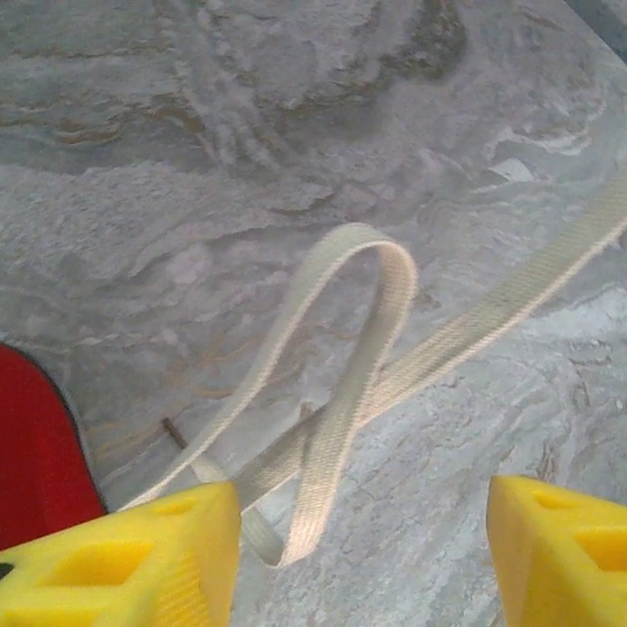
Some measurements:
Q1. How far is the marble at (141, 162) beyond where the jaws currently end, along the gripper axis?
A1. about 0.191 m

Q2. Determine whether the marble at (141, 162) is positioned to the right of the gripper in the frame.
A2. no

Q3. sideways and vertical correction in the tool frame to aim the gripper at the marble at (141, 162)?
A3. left: 0.108 m / up: 0.030 m

